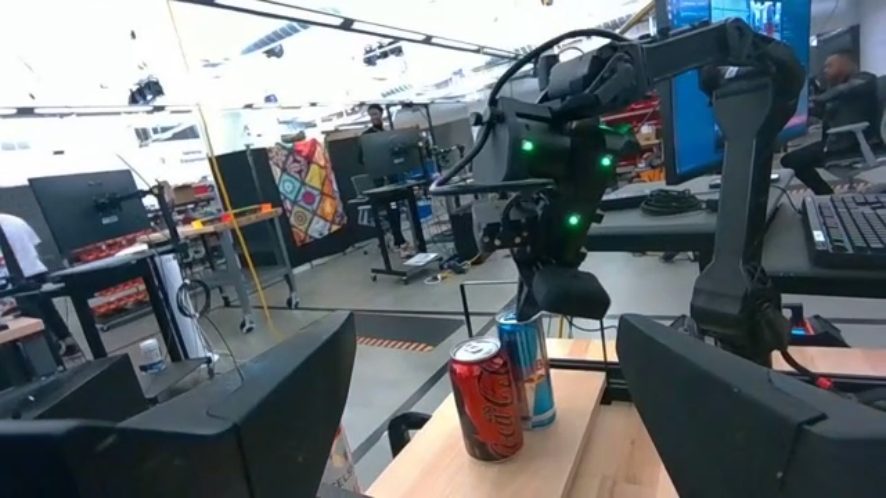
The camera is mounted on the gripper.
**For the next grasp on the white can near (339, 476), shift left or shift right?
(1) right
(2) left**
2

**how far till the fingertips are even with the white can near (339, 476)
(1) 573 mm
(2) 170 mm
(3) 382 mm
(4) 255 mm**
2

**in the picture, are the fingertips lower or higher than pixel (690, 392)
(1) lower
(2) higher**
2

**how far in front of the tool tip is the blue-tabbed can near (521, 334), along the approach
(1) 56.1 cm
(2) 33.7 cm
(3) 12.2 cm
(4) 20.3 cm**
2

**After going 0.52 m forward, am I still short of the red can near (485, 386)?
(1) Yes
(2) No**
2

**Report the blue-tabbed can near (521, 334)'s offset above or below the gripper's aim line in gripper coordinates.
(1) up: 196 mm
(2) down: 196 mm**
2

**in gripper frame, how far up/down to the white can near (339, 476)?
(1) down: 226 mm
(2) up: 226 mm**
1

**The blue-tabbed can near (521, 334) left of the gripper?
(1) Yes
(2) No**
2

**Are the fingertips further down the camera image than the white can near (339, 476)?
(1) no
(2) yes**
1

